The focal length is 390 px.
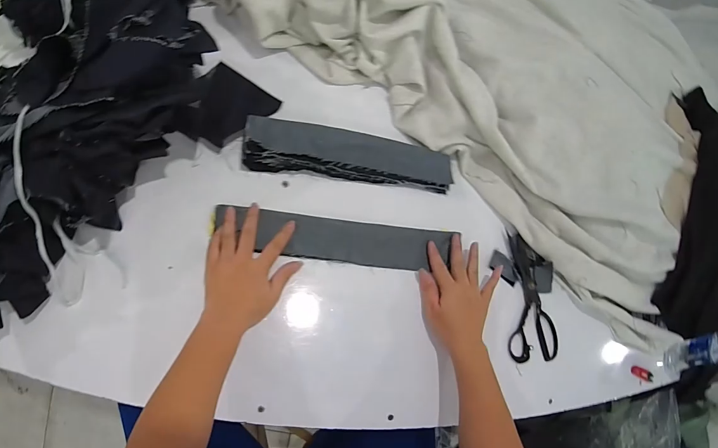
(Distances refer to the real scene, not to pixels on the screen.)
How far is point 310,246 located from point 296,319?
0.334ft

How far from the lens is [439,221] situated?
23.21 inches

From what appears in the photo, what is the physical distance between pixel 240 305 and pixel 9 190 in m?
0.31

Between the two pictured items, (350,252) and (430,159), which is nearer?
(350,252)

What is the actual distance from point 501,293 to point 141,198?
0.56 metres

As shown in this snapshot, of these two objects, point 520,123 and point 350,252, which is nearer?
point 350,252

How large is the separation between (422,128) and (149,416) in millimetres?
556

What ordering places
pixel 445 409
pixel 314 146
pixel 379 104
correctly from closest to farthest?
1. pixel 445 409
2. pixel 314 146
3. pixel 379 104

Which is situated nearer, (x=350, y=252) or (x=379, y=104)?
(x=350, y=252)

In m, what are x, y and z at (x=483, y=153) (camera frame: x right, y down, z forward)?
(0.215, -0.118, 0.639)

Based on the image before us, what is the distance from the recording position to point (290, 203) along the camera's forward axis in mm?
533

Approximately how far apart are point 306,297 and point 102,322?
269mm

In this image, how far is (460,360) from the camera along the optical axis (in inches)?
18.52

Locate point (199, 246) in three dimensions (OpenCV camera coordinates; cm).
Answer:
(-20.8, 3.0, 48.3)

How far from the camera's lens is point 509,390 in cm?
53.7

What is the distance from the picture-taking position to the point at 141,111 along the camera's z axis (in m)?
0.37

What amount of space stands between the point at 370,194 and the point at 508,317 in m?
0.29

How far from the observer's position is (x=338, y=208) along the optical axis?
550 millimetres

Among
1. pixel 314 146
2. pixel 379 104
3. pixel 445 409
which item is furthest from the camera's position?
pixel 379 104

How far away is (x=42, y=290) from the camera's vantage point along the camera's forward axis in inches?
14.91

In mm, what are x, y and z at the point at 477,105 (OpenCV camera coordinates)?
(197, -188, 596)

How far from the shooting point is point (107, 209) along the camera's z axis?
1.344 ft

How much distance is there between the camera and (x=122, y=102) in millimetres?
365
